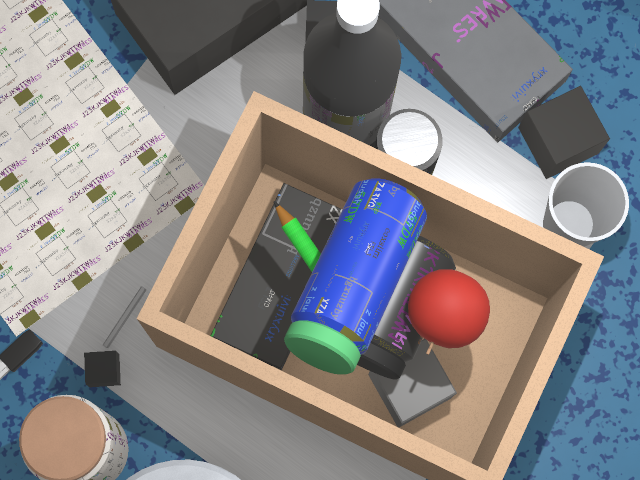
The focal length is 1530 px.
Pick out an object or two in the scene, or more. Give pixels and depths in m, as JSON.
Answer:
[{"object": "jar", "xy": [72, 441], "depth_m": 1.160}, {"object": "block", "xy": [102, 368], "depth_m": 1.296}]

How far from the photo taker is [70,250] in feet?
4.41

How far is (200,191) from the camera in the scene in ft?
4.44

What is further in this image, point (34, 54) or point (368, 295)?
point (34, 54)

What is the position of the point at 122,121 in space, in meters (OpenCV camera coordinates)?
(-0.176, -0.106, 1.366)

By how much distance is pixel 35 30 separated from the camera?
1.38m

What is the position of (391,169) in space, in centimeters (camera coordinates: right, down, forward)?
(5.5, -5.5, 118.6)

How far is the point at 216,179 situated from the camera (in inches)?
46.56

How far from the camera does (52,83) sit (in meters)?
1.37

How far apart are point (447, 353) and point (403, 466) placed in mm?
105

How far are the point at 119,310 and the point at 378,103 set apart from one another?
307 millimetres

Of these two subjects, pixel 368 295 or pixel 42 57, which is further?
pixel 42 57

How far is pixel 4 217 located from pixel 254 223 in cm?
22.0

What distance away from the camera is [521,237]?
46.63 inches

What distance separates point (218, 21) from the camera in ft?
4.30

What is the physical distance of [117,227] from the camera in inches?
53.04

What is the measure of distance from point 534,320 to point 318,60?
1.074 feet
